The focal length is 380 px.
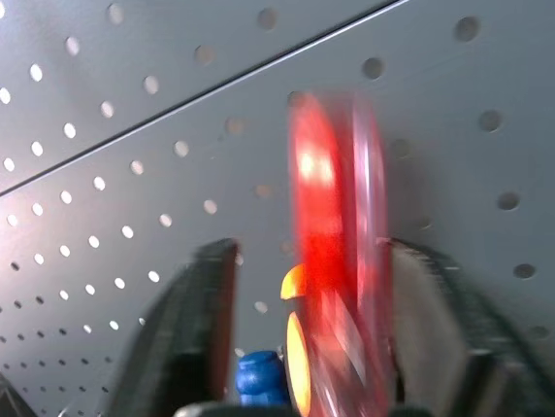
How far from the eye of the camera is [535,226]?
12.2cm

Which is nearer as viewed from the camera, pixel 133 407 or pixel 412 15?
pixel 133 407

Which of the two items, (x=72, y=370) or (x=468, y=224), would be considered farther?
(x=72, y=370)

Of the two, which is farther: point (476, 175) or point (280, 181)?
point (280, 181)

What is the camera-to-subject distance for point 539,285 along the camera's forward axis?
5.10 inches

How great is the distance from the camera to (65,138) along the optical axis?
178 millimetres

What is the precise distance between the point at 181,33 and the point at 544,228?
0.138 meters

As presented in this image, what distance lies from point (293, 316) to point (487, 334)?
0.066 meters

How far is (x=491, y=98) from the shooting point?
110mm

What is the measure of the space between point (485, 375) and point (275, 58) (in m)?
0.108

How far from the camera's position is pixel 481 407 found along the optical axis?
69mm

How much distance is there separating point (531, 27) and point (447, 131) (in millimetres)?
33

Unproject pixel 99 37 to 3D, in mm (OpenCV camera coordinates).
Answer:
(-68, -66, 147)

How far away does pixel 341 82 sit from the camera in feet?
0.407

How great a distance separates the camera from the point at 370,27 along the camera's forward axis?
0.114m

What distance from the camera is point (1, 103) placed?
0.180m

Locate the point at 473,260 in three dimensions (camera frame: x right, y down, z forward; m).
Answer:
(0.069, 0.018, 0.133)

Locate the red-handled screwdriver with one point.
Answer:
(338, 273)
